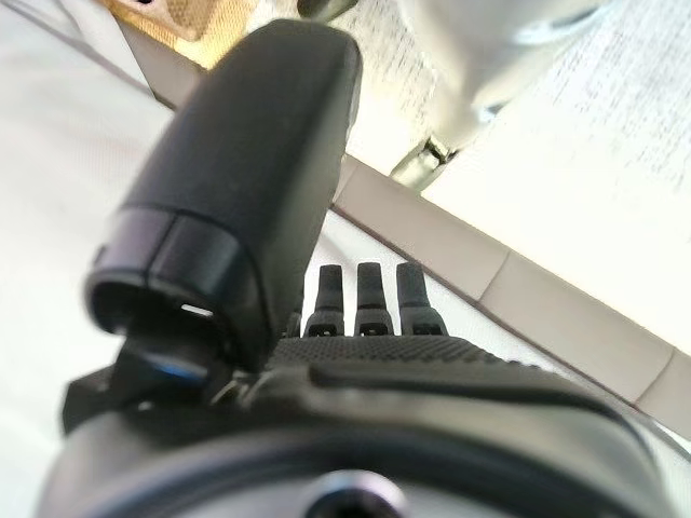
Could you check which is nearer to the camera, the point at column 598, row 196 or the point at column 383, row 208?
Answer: The point at column 383, row 208
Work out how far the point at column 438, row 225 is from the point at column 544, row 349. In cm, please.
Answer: 20.0cm
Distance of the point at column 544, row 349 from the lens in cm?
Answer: 40.6cm
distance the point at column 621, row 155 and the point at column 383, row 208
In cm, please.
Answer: 43.1cm
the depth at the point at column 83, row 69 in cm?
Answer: 48.2cm
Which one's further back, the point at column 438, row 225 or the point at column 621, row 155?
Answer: The point at column 621, row 155
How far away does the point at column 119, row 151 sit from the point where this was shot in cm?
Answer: 41.9cm
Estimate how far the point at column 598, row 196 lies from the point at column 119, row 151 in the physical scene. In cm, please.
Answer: 73.9cm
